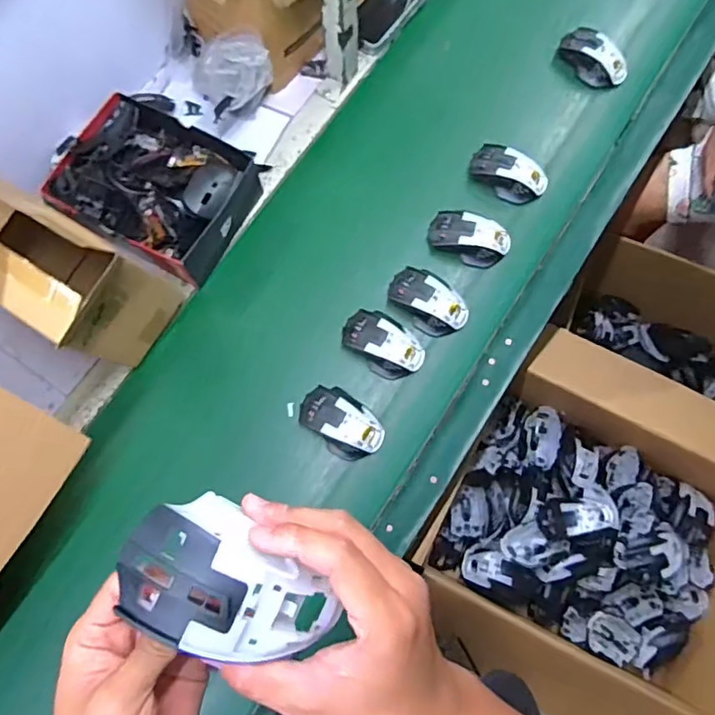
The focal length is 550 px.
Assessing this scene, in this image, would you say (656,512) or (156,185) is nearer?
(156,185)

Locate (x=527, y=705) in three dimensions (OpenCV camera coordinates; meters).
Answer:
(0.165, 0.336, 0.529)

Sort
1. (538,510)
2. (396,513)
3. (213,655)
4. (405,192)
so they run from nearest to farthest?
(213,655) < (396,513) < (405,192) < (538,510)

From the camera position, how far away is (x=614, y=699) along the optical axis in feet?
2.769

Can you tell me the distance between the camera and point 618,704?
841mm

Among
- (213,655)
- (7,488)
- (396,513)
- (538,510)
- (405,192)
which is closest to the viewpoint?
(213,655)

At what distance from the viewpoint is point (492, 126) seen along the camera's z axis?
0.878 meters

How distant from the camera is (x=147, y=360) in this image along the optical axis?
0.782 metres

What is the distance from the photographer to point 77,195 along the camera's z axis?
0.747 m

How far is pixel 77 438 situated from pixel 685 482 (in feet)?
3.169

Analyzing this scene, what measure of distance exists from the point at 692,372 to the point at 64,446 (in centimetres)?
142.6

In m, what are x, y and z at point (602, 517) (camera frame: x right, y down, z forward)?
(0.402, 0.262, 0.897)

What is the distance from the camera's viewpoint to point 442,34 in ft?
3.045

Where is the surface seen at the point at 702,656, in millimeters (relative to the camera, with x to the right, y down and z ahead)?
(566, 491, 899)

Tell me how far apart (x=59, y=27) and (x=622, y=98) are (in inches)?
32.82

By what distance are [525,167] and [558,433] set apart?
1.518 feet

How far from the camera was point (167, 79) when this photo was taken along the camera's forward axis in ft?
2.988

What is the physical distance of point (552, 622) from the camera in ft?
3.057

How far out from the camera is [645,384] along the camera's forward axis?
101.3 cm

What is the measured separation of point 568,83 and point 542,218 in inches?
10.44

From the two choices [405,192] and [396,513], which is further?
[405,192]

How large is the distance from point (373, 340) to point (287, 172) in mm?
310

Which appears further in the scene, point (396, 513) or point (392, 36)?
point (392, 36)
